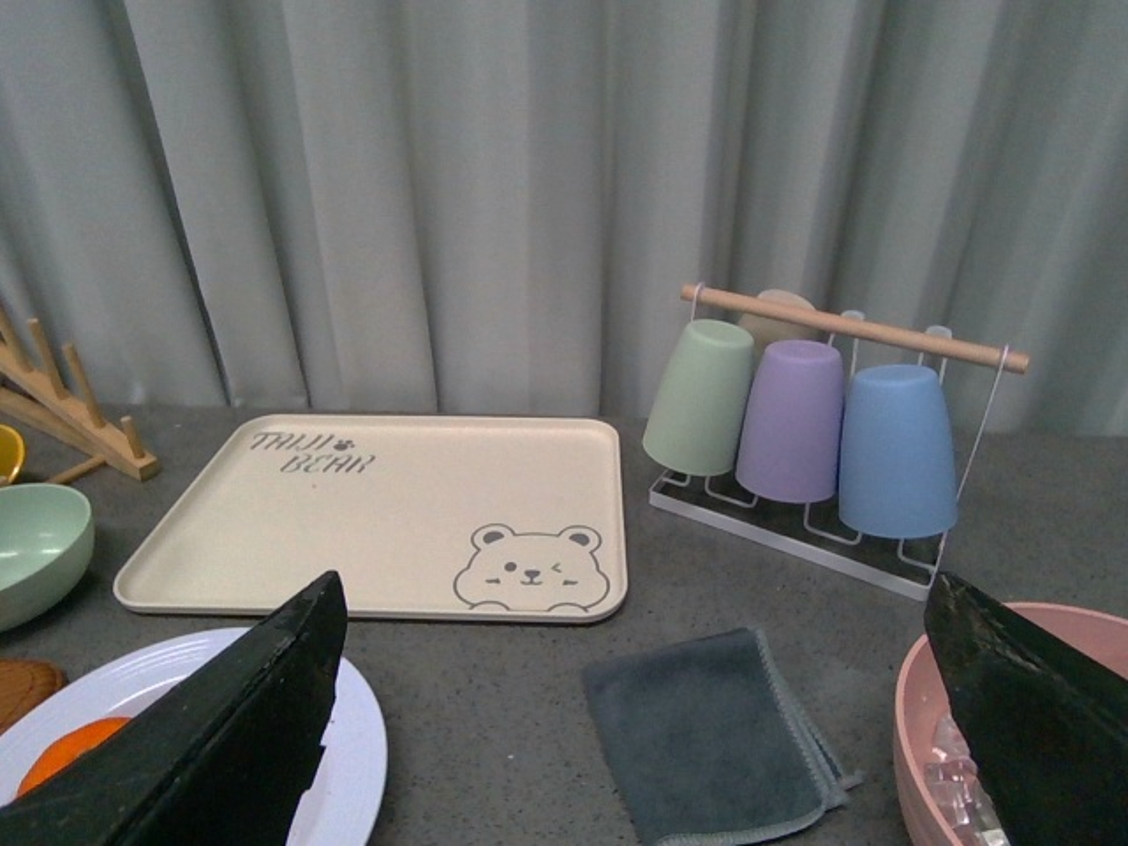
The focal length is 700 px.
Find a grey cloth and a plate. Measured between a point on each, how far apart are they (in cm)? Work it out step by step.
Grey cloth: at (718, 762), depth ≈ 38.9 cm
Plate: at (339, 809), depth ≈ 34.8 cm
Difference in the image plane ≈ 19.8 cm
Depth difference = 38.9 - 34.8 = 4.1 cm
Distance = sqrt(difference in the image plane^2 + depth difference^2) = sqrt(19.8^2 + 4.1^2) = 20.2 cm
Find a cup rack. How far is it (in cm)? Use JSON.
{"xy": [808, 533], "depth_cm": 56.1}
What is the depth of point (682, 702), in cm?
42.3
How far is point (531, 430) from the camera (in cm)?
72.1
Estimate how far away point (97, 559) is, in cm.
55.8
